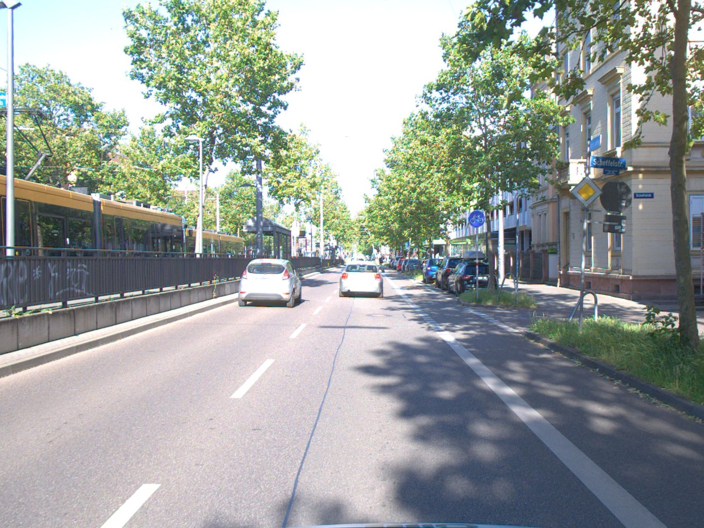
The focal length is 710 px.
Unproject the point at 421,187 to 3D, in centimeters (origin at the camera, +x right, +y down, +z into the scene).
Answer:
(414, -434, 4205)

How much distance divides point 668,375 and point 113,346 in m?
8.51

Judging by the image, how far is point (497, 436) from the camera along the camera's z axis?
6.30 metres

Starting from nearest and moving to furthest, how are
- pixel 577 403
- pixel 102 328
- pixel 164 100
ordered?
1. pixel 577 403
2. pixel 102 328
3. pixel 164 100

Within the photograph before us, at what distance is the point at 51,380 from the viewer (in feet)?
28.9

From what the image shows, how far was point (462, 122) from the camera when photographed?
24.4 meters

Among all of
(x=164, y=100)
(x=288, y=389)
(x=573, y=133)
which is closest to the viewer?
(x=288, y=389)

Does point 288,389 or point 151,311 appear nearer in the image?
point 288,389

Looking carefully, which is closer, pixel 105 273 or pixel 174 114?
pixel 105 273

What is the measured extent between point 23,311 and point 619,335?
9129mm

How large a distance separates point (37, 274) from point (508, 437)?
8089 millimetres

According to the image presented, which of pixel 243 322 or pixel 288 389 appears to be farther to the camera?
pixel 243 322

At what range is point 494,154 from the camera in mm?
25053

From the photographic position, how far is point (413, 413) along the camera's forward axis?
23.4 ft

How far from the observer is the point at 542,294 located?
27.9 m

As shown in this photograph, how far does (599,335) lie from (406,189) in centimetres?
3195

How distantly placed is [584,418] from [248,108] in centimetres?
2270

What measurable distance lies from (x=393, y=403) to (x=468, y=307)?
1523 centimetres

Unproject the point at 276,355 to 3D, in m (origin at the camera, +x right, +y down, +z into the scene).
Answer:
(-1.20, 1.38, 11.37)

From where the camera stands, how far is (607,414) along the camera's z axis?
279 inches

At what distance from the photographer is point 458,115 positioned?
23.5 m

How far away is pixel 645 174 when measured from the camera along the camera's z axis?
24.9 meters

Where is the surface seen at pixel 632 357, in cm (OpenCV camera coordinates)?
(401, 128, 997)
